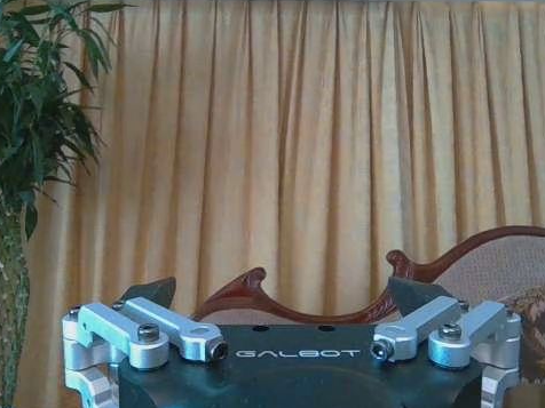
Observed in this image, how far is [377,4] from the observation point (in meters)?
2.474

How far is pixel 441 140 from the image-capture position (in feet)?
7.954

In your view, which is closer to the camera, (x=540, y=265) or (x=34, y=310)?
(x=540, y=265)

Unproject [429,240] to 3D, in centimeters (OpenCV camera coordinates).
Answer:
(82.3, 19.0, 238.9)

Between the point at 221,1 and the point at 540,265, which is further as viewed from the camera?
the point at 221,1

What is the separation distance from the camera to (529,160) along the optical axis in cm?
243.5

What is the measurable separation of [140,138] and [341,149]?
3.553 ft

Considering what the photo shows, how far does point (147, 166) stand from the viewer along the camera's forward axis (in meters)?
2.381

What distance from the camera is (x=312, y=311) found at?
2.330 m

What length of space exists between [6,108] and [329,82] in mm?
1567

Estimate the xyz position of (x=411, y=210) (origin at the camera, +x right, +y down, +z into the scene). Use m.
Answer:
(0.728, 0.035, 2.385)

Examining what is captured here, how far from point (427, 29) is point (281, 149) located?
107.3cm

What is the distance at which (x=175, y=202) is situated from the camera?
93.31 inches

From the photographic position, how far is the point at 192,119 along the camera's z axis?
2411 mm

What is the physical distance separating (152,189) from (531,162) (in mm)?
2032

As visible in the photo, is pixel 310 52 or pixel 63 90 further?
pixel 310 52

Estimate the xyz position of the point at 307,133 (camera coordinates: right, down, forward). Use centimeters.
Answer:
(18.7, -38.4, 242.6)

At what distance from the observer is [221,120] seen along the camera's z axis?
241.8cm

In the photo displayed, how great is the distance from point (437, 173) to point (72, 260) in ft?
6.465

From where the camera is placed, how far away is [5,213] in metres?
1.681

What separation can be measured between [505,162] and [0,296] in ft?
8.056
